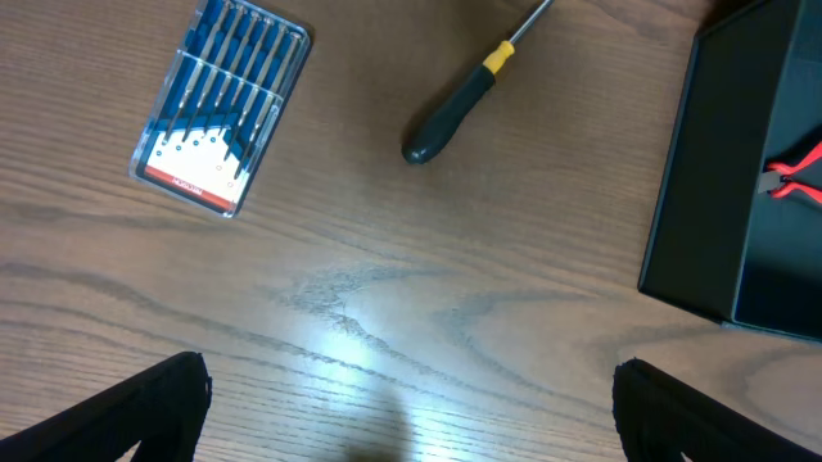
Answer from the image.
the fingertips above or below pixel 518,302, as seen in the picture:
below
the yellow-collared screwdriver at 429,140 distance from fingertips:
19.1 cm
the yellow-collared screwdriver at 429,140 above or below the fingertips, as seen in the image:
above
